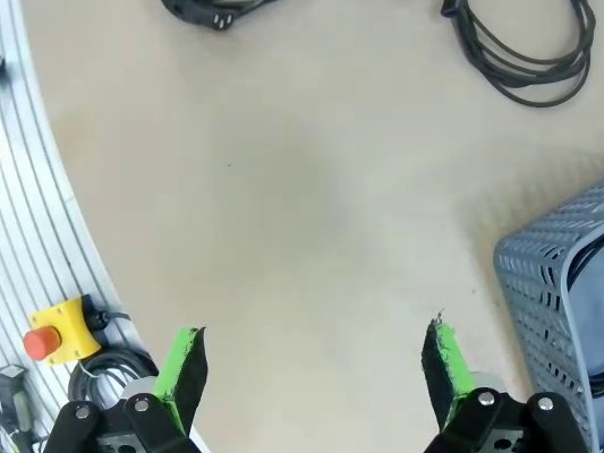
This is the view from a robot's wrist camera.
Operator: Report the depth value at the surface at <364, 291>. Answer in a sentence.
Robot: The z-distance from the camera to the surface at <364, 291> is 12.8 inches.
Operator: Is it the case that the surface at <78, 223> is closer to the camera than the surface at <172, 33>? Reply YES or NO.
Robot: NO.
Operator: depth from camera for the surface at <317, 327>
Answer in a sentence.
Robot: The depth of the surface at <317, 327> is 12.9 inches.
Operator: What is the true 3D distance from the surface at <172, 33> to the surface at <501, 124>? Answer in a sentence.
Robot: Measured in 3D, the distance from the surface at <172, 33> to the surface at <501, 124> is 11.5 inches.
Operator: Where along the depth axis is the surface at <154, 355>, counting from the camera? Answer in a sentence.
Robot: Relative to the camera, the surface at <154, 355> sits at a depth of 13.3 inches.
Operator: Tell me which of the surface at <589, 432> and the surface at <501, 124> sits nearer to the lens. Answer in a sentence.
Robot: In the depth comparison of the surface at <589, 432> and the surface at <501, 124>, the closer one is the surface at <589, 432>.
